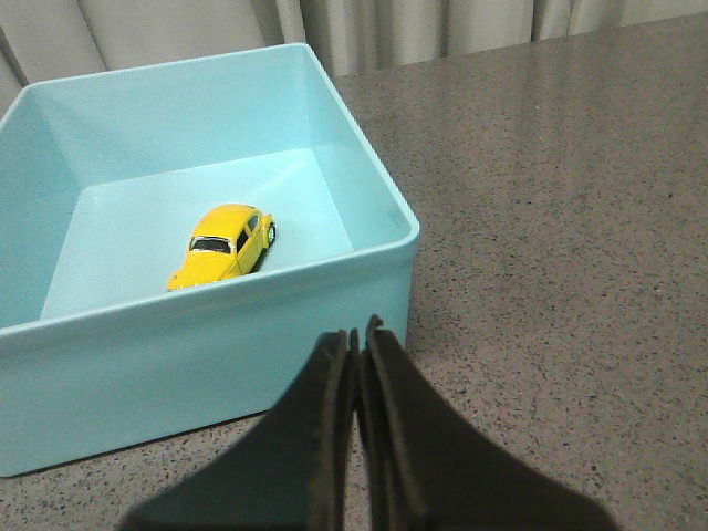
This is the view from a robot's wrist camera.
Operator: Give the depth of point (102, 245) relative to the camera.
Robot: about 42.9 centimeters
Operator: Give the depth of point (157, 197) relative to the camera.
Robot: about 48.0 centimeters
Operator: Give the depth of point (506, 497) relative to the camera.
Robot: about 6.0 centimeters
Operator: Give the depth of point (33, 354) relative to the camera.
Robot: about 22.5 centimeters
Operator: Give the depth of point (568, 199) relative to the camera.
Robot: about 42.9 centimeters
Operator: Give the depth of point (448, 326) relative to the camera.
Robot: about 33.2 centimeters
